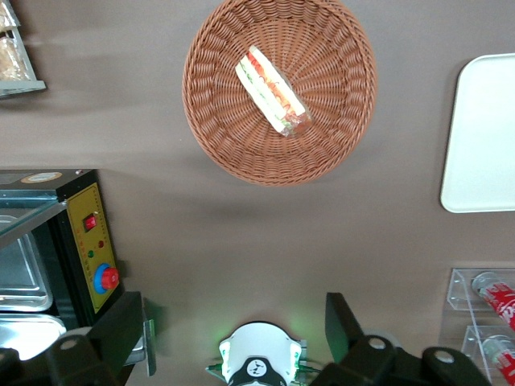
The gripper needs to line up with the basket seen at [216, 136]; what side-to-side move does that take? Left by 0.058 m.
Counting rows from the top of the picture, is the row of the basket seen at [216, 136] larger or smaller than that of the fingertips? Smaller.
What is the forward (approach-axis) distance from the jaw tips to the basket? ~0.384 m.
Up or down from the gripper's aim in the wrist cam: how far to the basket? Up by 0.093 m.
